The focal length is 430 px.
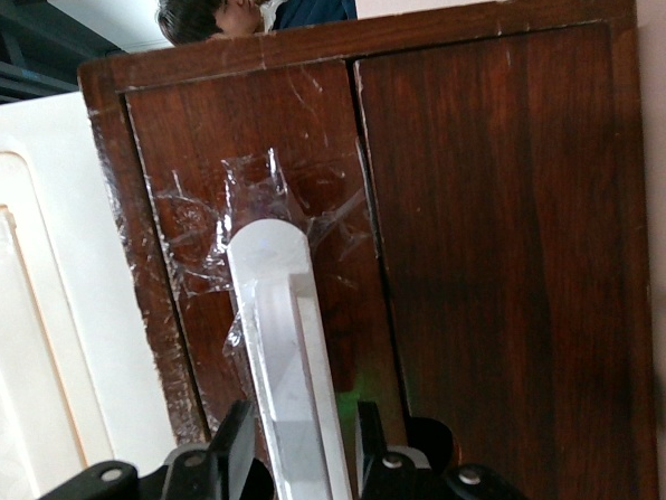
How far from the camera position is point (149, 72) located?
0.15 metres

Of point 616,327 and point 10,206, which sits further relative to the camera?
point 616,327

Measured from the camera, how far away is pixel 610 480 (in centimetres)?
20.1

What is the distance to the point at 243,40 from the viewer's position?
15.3 centimetres

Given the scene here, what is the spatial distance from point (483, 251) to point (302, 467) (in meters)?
0.11

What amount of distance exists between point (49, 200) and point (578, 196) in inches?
8.16

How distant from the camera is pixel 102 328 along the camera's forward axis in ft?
0.56

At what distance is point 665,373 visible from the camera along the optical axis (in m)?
0.19

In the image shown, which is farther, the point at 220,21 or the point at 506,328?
the point at 220,21

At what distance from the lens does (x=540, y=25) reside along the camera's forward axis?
0.16m

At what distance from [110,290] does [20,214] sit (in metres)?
0.04

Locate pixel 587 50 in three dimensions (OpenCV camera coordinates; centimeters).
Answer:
(9.7, -7.6, 16.7)

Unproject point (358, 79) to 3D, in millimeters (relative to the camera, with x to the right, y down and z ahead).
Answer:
(9, -62, 160)

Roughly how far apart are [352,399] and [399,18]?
14.8cm

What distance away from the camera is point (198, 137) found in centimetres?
15.7

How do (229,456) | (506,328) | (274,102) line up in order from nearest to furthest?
(229,456)
(274,102)
(506,328)

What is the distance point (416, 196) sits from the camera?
0.17 metres
